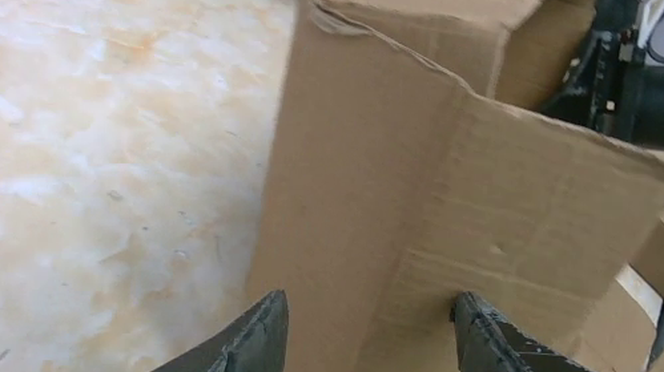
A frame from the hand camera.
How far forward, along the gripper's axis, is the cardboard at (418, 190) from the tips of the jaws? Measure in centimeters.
1.5
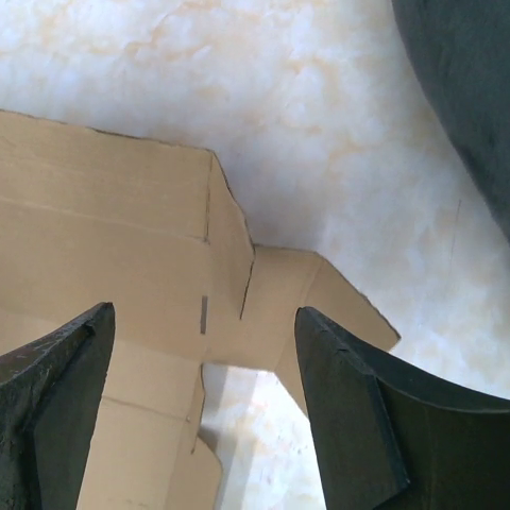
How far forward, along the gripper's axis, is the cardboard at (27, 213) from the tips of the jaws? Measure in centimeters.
10.8
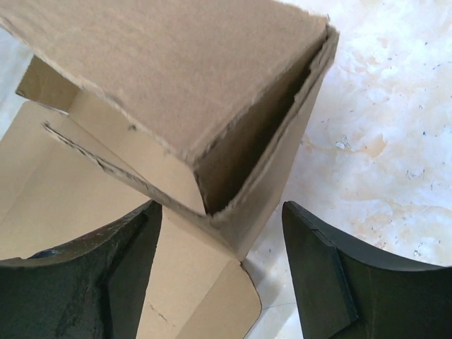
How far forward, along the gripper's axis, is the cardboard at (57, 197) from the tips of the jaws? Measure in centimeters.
9.9
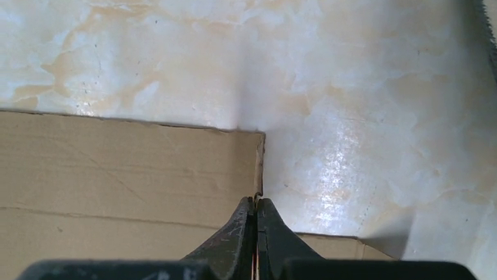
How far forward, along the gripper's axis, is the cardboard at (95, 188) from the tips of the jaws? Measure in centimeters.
2.7
